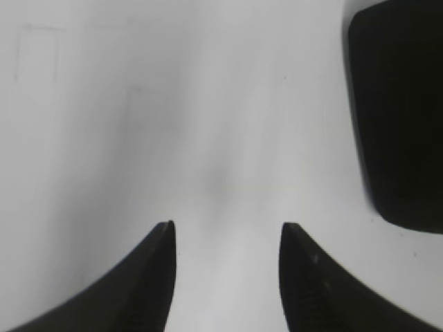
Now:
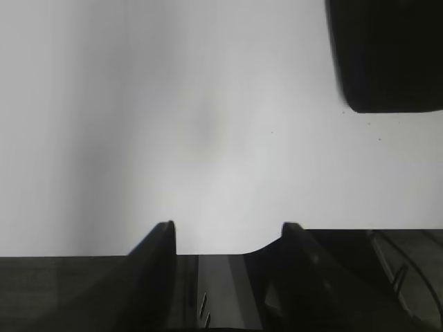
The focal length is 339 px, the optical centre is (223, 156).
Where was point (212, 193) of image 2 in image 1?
[201, 300]
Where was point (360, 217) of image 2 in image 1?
out of view
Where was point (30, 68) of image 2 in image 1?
out of view
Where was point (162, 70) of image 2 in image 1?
[146, 152]
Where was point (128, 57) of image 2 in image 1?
[108, 136]
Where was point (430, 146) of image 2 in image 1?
out of view
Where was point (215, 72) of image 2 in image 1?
[208, 155]
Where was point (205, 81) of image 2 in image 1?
[197, 165]
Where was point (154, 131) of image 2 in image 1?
[133, 222]
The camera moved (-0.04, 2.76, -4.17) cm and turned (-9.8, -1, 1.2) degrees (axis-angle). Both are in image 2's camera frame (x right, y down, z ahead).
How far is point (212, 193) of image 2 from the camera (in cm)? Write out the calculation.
Same point in image 1: (201, 300)
Lens distortion: small
With the camera's turn undone = (201, 300) rotated by (9.8, 1, -1.2) degrees = (210, 236)
Shift in y = 236 - 193 = 43 px
Pixels from centre = 236 - 156 = 80 px
Depth = (focal length · move down - pixels from centre · move ahead) / shift = (339 · 2.76 - 80 · (-4.17)) / 43 = (935.64 - (-333.6)) / 43 = 1269.24 / 43 = 29.5 cm
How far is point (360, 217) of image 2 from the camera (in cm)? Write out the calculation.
Same point in image 1: out of view, so can't triangulate
Depth by eye ≈ 30.9 cm
